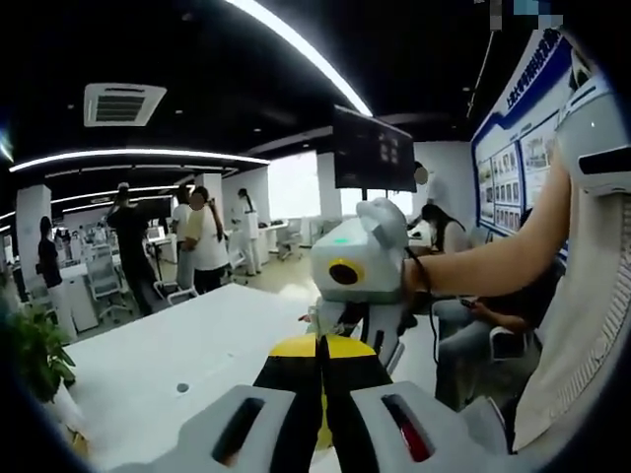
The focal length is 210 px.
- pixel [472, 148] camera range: 3.3 m.
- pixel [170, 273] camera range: 4.0 m.
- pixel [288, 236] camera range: 5.0 m.
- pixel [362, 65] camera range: 1.9 m.
